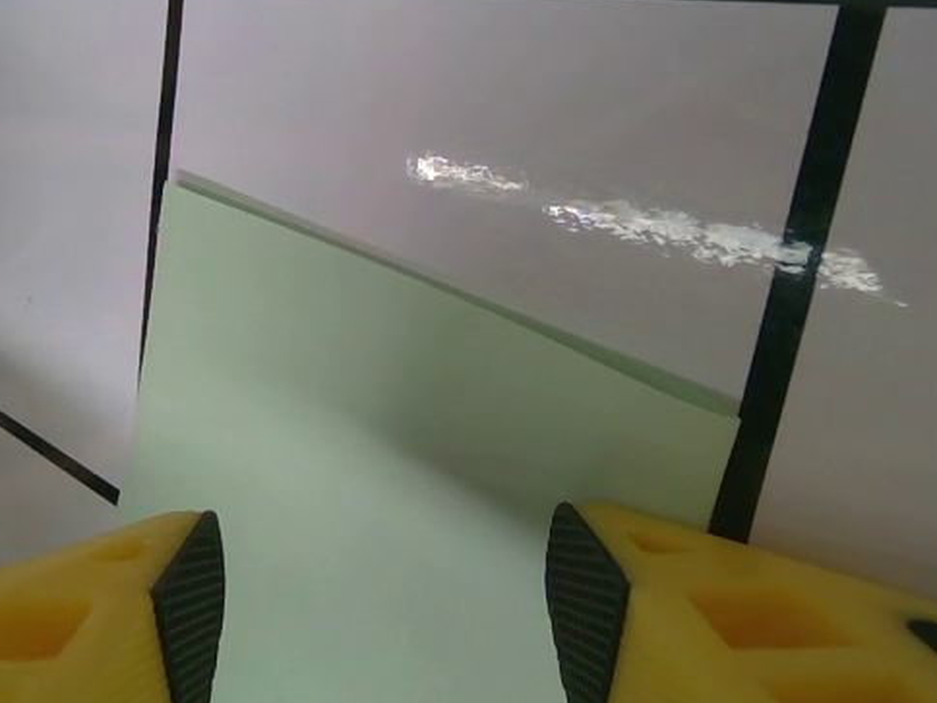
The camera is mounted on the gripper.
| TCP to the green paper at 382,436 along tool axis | 0.8in. |
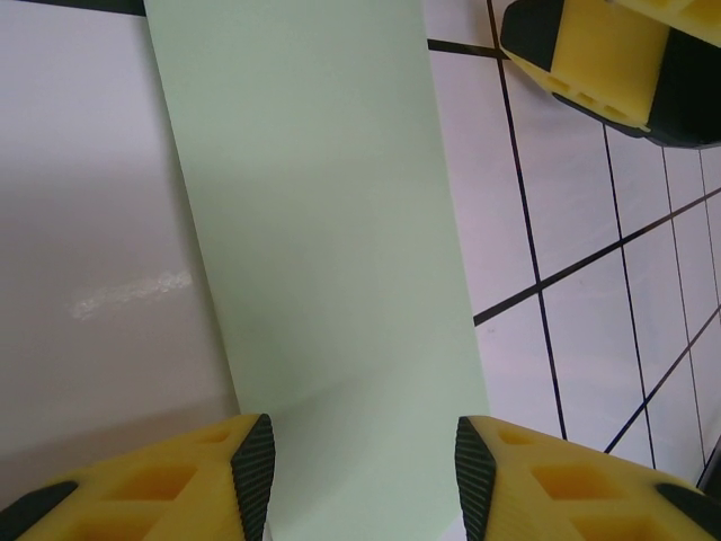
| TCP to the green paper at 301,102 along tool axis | 2.3in. |
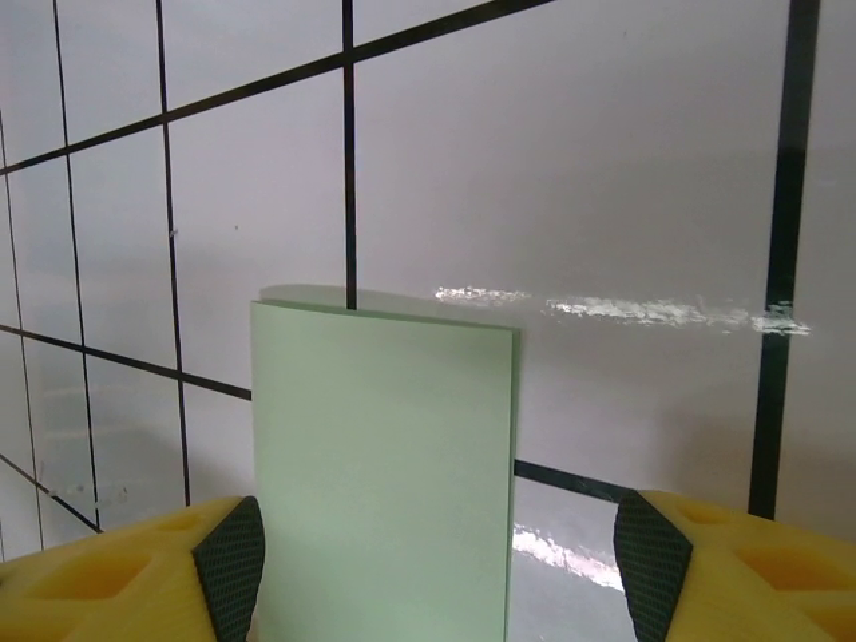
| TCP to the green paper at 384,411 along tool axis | 2.0in. |
